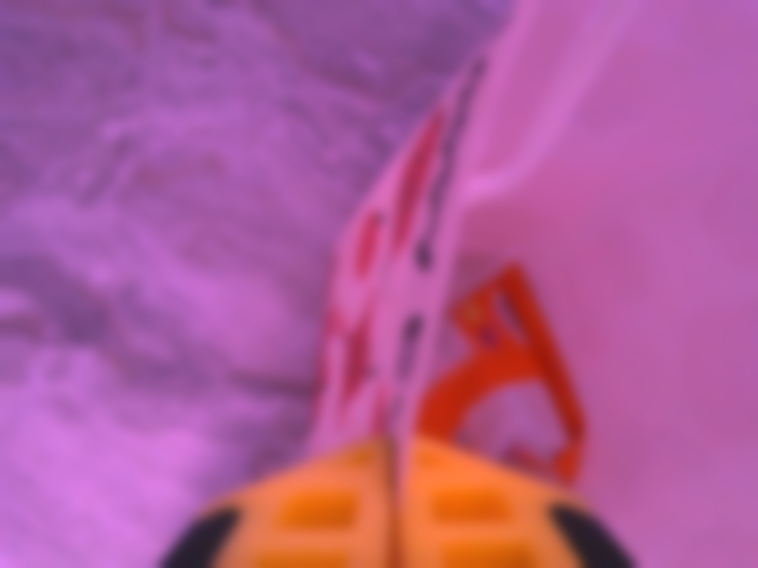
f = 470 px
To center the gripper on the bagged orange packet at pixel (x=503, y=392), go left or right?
right
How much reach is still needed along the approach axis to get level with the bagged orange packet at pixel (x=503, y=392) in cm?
14
